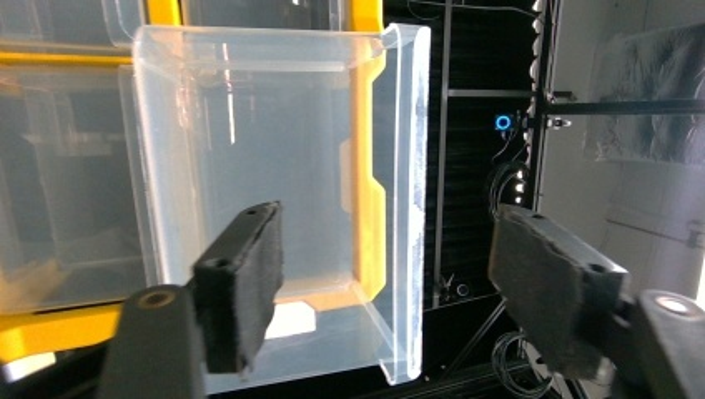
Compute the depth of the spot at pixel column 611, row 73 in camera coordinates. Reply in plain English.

I'd say 10.1 ft.

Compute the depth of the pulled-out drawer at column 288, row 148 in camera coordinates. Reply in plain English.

I'd say 0.6 ft.

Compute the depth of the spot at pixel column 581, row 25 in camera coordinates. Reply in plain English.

I'd say 10.3 ft.

